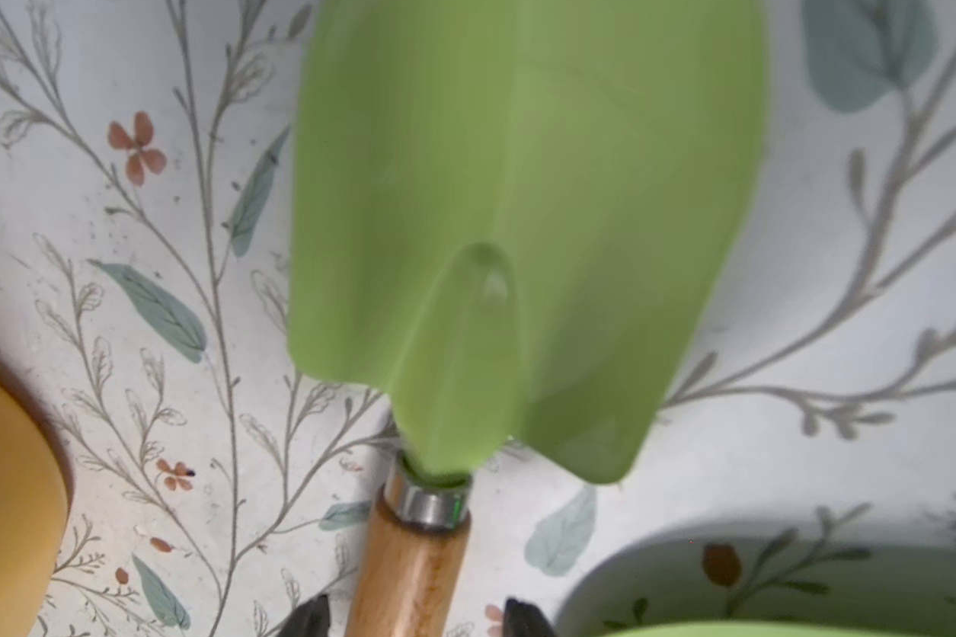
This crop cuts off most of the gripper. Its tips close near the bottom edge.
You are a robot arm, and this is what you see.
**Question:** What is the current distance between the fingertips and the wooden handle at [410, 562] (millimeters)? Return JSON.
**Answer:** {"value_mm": 20}

